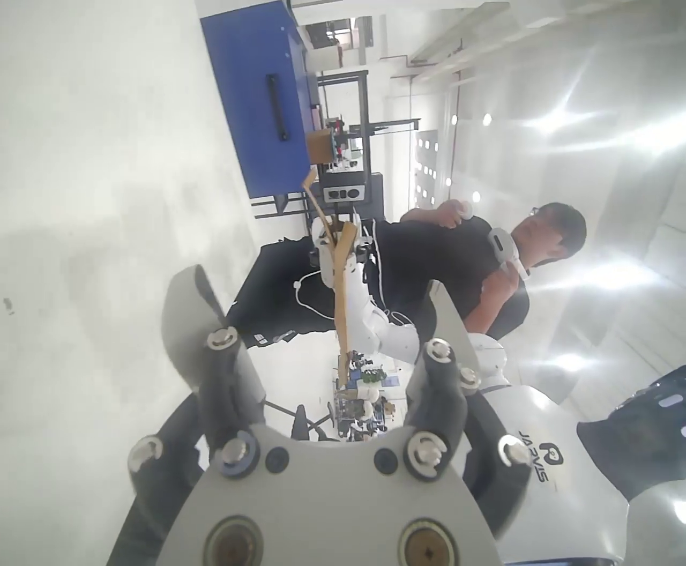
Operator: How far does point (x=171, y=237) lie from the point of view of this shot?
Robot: 33.9 centimeters.
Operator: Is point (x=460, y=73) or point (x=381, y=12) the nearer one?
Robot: Point (x=381, y=12).
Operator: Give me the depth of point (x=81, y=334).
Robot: 20.8 centimeters.
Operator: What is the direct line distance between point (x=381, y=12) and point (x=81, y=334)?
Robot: 680.1 centimeters.
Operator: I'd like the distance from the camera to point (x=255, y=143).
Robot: 63.6 centimeters.
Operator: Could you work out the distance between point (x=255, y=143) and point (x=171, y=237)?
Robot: 41.5 centimeters.
